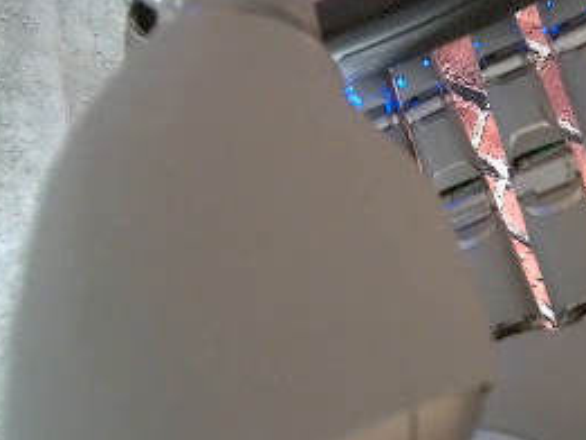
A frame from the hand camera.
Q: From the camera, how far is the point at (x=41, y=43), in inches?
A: 36.7 inches
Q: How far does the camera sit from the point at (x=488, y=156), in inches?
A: 22.2 inches
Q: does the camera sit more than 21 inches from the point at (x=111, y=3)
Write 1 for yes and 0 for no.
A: 1
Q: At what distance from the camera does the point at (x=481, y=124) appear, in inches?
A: 22.1 inches
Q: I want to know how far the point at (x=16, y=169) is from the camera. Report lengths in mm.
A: 986 millimeters
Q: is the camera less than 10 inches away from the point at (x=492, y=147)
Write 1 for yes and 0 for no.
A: 0
